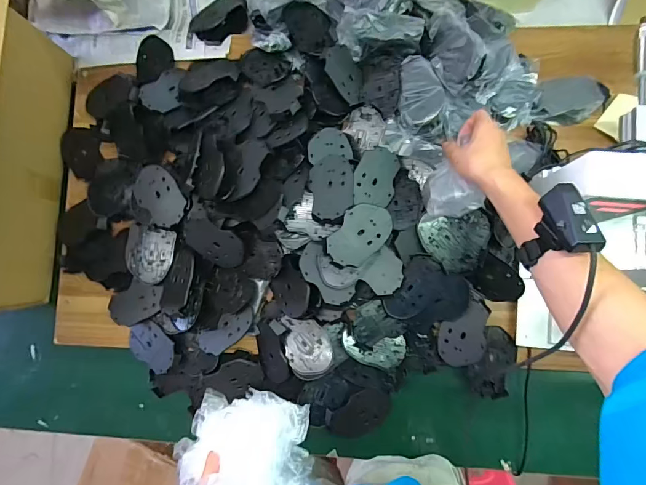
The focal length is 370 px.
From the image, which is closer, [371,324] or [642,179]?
[642,179]

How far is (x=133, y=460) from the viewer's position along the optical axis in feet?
3.41

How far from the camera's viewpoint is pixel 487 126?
0.52m

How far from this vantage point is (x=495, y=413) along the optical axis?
2.135 ft

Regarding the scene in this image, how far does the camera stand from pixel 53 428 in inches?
28.96

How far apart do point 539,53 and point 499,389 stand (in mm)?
652

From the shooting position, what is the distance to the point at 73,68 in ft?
2.52

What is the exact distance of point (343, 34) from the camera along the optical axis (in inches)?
26.16

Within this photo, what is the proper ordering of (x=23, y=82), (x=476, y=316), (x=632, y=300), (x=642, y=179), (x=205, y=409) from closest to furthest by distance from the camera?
(x=632, y=300) < (x=205, y=409) < (x=642, y=179) < (x=476, y=316) < (x=23, y=82)

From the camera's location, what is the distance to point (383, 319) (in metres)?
0.62

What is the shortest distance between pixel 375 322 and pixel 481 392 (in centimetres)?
21.6

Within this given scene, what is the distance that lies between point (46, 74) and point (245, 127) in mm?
416

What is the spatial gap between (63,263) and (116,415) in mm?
309

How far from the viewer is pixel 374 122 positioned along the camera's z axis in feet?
2.13

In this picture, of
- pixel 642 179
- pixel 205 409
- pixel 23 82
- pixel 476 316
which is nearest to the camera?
pixel 205 409

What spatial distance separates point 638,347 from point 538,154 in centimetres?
39.4

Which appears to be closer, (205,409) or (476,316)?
(205,409)

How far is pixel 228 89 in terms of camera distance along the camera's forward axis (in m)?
0.69

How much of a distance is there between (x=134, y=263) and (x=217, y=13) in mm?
496

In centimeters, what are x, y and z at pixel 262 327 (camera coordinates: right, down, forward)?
(-10.4, 14.6, 64.0)

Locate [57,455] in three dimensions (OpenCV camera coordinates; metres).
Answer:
(-1.093, 0.875, 1.534)

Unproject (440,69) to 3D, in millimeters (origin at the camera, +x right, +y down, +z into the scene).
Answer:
(200, -293, 633)

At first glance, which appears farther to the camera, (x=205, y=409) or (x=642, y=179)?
(x=642, y=179)
